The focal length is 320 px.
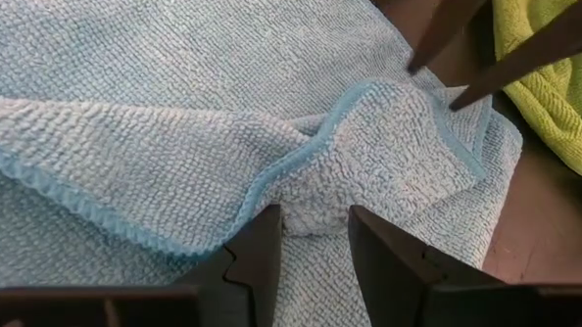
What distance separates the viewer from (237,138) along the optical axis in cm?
10.4

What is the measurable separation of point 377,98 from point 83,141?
0.330 ft

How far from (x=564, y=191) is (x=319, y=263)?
187mm

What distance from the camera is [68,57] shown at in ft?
0.31

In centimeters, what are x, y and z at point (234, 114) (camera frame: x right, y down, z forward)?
(-1.9, -1.7, 10.7)

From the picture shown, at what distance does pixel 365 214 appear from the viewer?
0.10 metres

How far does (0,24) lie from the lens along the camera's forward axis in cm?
9.0

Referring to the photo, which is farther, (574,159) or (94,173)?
(574,159)

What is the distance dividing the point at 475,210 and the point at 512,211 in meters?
0.04

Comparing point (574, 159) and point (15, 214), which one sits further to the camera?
point (574, 159)

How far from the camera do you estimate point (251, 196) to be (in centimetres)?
9.9

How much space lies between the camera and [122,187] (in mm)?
87

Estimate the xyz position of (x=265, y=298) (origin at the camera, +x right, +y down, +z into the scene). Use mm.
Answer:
(-6, 31, 73)

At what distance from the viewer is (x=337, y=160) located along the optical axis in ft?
0.36

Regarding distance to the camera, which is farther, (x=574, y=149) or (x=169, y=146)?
(x=574, y=149)

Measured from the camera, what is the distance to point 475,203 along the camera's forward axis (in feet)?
0.48

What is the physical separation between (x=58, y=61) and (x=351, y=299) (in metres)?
0.12

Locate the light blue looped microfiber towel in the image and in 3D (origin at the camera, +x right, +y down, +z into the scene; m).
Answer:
(167, 134), at (-0.038, -0.009, 0.096)
